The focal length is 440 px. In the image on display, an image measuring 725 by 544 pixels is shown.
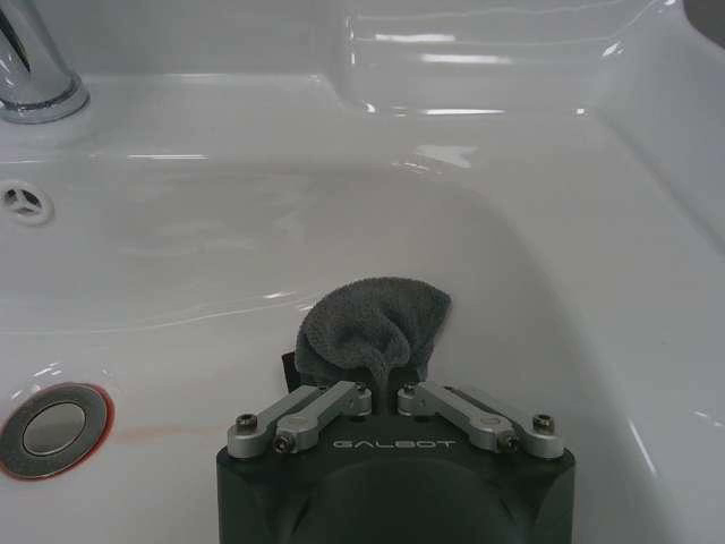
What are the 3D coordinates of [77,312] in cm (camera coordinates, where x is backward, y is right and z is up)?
(-26.9, -17.2, -2.3)

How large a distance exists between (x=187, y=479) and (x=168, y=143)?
7.36 inches

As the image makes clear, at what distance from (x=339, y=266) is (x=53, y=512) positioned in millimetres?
204

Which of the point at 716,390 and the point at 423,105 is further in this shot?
the point at 423,105

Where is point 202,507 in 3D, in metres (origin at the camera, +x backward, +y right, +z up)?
(-0.231, -0.082, -0.123)

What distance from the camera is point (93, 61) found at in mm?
276

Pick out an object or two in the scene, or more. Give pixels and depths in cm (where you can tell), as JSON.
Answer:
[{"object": "small dark grey towel", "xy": [374, 333]}, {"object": "chrome drain", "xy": [51, 425], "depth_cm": 26.1}]

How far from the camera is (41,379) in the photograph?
269mm

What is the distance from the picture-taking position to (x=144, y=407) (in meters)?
0.263

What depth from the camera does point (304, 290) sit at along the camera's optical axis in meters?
0.264

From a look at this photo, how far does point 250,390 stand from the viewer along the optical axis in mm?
254

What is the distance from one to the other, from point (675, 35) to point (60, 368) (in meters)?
0.422

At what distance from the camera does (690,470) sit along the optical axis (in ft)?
0.495

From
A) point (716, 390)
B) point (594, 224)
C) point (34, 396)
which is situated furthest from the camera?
point (34, 396)

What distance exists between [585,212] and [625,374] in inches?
3.97

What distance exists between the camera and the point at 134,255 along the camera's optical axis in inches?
10.18

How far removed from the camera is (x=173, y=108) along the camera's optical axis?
267 millimetres

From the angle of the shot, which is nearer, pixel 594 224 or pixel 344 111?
pixel 594 224
